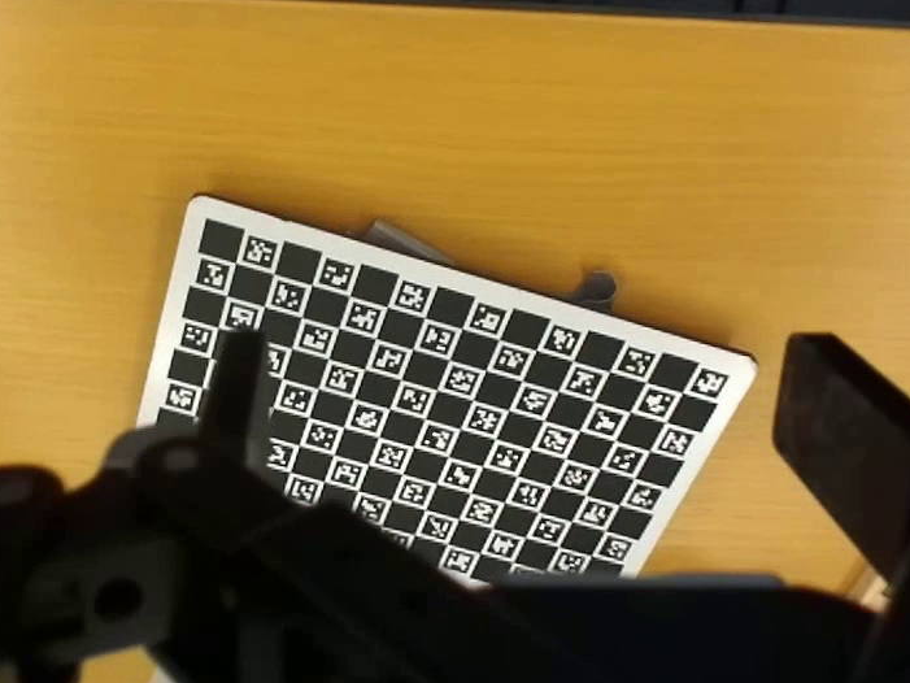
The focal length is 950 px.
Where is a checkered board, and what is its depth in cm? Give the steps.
Position in the image: (491, 414)
Opposite edges: (159, 334), (686, 490)
Size in the image = sqrt((686 - 159)**2 + (490 - 334)**2) = 550 px
Real size ~ 29.5 cm
Depth = focal length * real size / size in the image = 950 * 29.5 / 550 = 51.0 cm
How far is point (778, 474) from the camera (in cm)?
52.5
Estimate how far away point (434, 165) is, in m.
0.472
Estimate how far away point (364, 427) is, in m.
0.516
